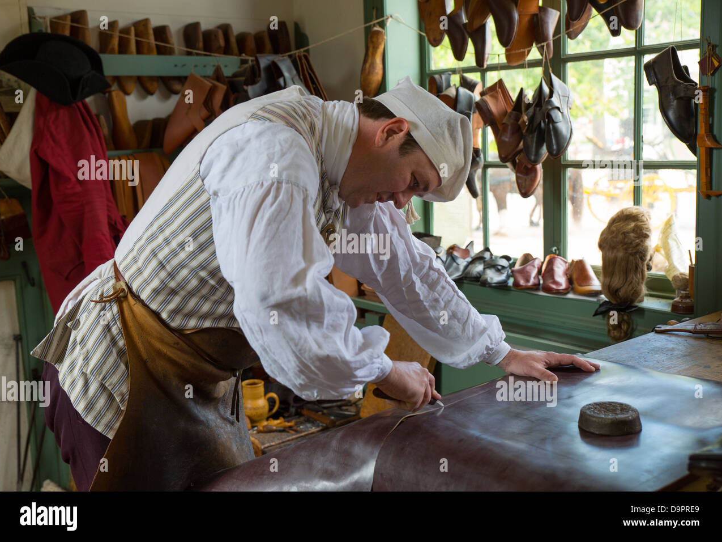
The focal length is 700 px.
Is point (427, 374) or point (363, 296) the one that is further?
point (363, 296)

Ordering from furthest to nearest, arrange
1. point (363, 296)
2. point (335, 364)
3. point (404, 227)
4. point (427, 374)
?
point (363, 296) → point (404, 227) → point (427, 374) → point (335, 364)

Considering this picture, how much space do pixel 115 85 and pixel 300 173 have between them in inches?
116

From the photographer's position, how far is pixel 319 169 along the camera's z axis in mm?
1460

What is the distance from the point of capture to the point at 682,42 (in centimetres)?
277

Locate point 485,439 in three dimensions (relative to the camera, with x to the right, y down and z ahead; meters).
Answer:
(0.24, 0.32, 1.35)

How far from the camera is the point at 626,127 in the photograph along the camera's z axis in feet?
9.89

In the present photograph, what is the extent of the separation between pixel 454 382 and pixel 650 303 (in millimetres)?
1073

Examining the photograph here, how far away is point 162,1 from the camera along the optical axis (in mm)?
3904

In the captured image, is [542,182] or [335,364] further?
[542,182]

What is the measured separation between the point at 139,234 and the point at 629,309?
6.53 feet

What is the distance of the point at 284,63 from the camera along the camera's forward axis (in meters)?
3.78

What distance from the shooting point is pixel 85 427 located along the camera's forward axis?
163 cm

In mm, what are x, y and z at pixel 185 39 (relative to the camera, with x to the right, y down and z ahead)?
(-1000, -1317, 3998)

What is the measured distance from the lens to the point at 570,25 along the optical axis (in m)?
2.93

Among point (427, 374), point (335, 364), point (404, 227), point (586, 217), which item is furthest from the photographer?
point (586, 217)

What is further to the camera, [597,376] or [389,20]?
[389,20]

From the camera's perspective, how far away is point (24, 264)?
11.8 feet

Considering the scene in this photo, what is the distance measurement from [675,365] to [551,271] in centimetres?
133

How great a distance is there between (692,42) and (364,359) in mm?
2197

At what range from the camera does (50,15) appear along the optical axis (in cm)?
355

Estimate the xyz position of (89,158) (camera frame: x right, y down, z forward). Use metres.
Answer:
(-1.30, -0.54, 3.36)

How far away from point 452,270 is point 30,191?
214 cm
